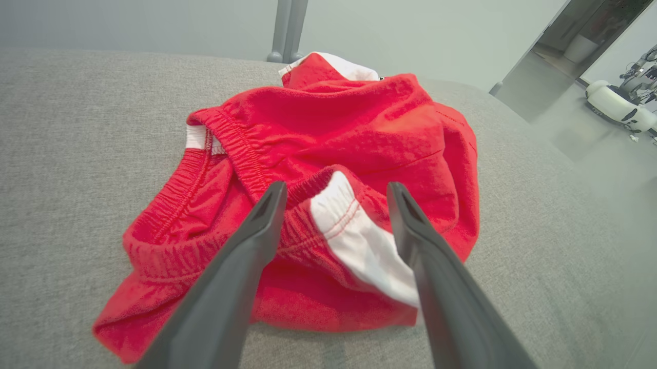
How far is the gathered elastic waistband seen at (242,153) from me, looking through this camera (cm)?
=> The camera is 16.4 cm from the gathered elastic waistband seen at (242,153).
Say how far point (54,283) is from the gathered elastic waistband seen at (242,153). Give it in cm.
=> Roughly 11.4 cm in a straight line.
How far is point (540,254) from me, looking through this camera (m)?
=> Roughly 0.239 m.
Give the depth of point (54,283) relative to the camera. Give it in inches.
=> The camera is 4.4 in from point (54,283).
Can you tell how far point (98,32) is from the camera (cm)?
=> Around 42.9 cm.
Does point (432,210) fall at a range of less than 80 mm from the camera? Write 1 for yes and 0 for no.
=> 0
